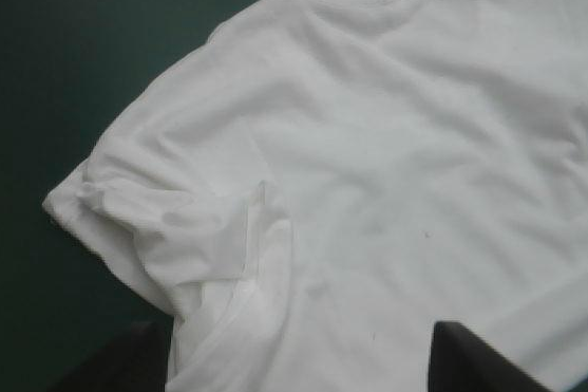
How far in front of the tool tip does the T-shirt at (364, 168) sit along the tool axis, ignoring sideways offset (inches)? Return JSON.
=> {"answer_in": 7.9}
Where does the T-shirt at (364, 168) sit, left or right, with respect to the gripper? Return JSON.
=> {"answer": "right"}
